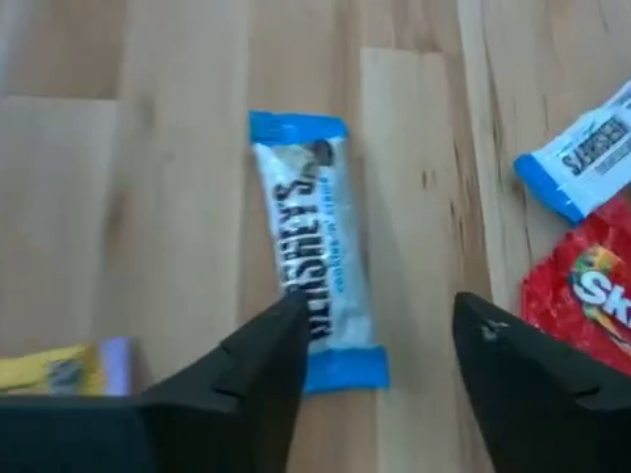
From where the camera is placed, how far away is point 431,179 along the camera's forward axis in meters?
0.157

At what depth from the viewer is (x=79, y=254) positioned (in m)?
0.139

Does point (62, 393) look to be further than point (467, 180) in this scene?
No

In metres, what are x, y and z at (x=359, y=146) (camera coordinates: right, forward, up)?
(0.017, 0.158, 0.033)

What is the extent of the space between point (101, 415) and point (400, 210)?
12.9 centimetres

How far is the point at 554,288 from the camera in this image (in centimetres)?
14.4

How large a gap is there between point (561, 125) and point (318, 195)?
0.366ft

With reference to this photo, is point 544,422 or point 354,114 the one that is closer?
point 544,422

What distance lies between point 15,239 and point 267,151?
0.083 metres

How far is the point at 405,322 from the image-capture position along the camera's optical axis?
0.142m

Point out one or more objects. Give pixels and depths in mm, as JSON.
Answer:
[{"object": "blue-and-white bar", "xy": [316, 256], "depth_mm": 129}]

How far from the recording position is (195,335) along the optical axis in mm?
136

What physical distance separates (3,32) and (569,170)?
20.9cm

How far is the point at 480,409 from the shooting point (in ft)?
0.279

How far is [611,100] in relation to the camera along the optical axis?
0.161 m

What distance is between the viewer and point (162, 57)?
0.161 meters

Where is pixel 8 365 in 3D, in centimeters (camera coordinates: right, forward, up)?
(-8.3, 12.1, -3.5)

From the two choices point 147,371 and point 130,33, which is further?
point 130,33
